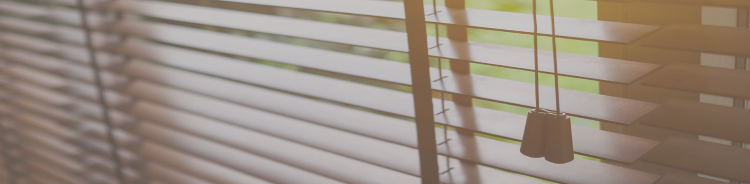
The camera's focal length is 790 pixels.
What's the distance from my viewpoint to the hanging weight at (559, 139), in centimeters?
71 centimeters

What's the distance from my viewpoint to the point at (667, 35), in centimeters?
73 centimeters

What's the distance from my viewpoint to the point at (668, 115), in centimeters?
75 centimeters

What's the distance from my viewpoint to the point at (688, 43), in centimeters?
71 centimeters

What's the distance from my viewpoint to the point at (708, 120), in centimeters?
74 centimeters

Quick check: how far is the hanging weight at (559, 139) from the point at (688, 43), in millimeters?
143 millimeters

